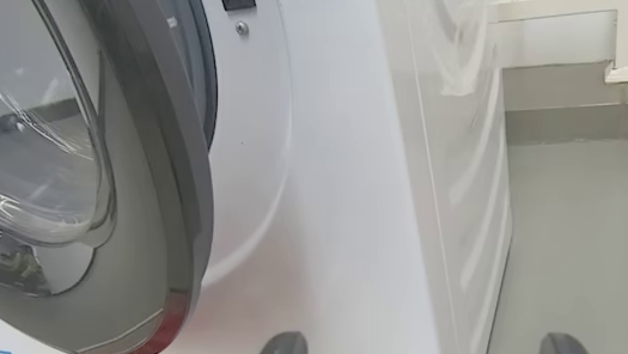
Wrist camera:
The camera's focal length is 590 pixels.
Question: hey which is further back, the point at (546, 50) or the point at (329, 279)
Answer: The point at (546, 50).

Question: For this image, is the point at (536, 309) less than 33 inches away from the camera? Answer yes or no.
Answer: Yes.

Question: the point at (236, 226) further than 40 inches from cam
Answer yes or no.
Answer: No.

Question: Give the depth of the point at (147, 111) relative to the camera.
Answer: Roughly 11.2 inches.

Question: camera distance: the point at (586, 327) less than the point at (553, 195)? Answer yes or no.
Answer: Yes.

